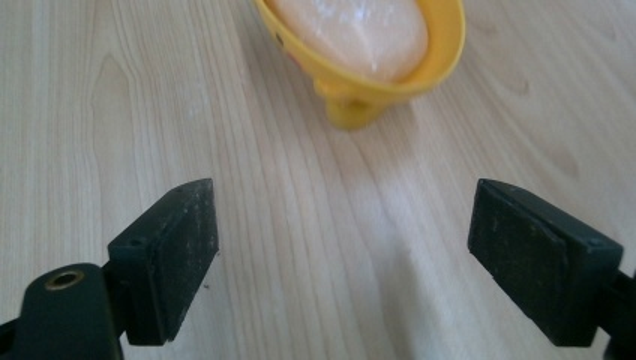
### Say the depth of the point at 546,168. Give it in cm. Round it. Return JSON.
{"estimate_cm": 16}

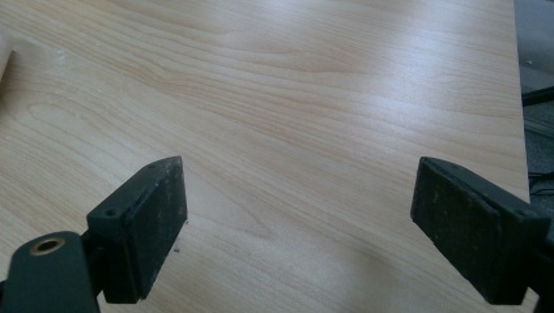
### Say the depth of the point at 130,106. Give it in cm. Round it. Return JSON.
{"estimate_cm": 16}

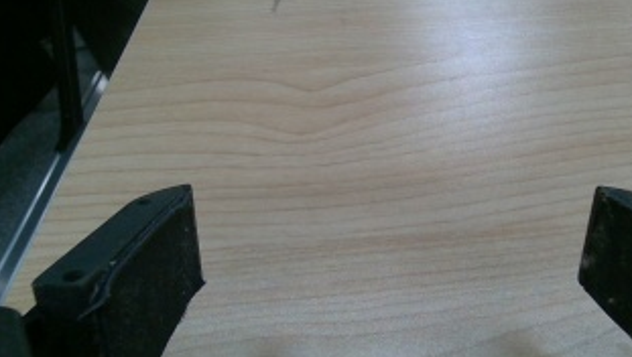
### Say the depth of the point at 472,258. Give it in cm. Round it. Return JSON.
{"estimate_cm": 14}

